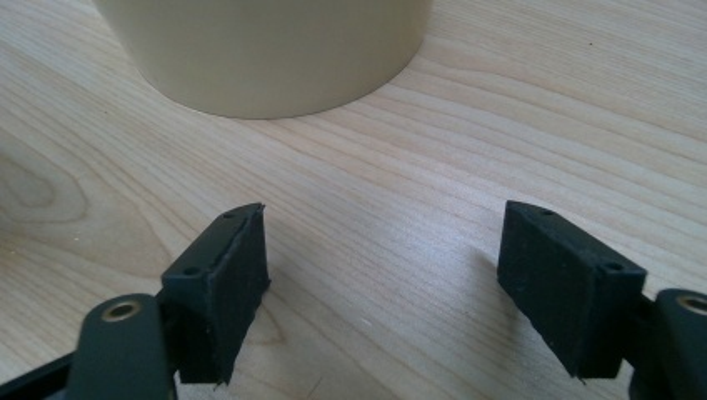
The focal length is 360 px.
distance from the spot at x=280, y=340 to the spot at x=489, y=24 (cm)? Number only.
16

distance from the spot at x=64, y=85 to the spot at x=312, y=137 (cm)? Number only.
11

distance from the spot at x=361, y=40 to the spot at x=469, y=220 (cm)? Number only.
7

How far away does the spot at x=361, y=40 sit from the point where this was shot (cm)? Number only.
12

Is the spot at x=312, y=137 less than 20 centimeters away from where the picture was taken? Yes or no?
yes

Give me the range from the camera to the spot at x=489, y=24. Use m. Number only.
0.16

